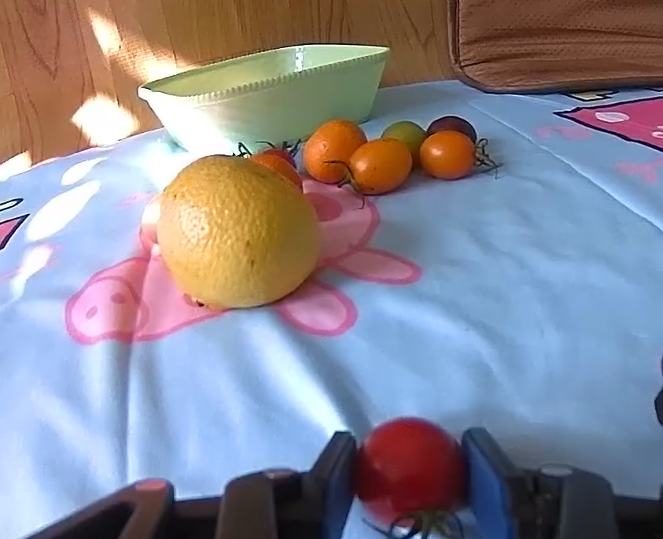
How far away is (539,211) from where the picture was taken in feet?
0.905

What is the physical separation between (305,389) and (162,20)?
471 mm

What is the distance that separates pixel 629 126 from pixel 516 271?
0.217m

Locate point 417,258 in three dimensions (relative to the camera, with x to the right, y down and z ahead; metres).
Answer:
(0.037, -0.005, 0.253)

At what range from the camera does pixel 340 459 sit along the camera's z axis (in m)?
0.128

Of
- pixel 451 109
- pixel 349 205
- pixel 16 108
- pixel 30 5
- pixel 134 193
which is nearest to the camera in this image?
pixel 349 205

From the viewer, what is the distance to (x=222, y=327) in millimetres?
230

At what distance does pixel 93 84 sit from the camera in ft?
1.809

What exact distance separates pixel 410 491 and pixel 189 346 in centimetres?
11.8

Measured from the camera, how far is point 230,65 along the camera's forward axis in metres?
0.529

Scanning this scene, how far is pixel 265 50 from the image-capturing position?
22.41 inches

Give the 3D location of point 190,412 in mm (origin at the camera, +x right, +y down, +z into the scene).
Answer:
(-49, 48, 193)

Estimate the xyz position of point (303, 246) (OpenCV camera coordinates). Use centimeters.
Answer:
(-1.1, -0.9, 22.5)

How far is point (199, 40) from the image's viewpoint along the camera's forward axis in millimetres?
551

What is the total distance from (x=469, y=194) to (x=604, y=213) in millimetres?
71

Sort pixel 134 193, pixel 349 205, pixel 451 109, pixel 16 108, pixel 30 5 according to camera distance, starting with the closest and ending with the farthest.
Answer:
pixel 349 205 → pixel 134 193 → pixel 451 109 → pixel 30 5 → pixel 16 108

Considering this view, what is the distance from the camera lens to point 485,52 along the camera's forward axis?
0.577m

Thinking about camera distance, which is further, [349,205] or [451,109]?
[451,109]

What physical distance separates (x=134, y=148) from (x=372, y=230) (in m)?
0.279

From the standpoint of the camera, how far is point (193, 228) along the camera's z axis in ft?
0.688

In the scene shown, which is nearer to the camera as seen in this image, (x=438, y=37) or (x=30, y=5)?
(x=30, y=5)

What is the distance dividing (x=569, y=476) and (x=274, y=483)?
55 mm

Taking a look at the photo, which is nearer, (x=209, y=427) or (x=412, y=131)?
(x=209, y=427)
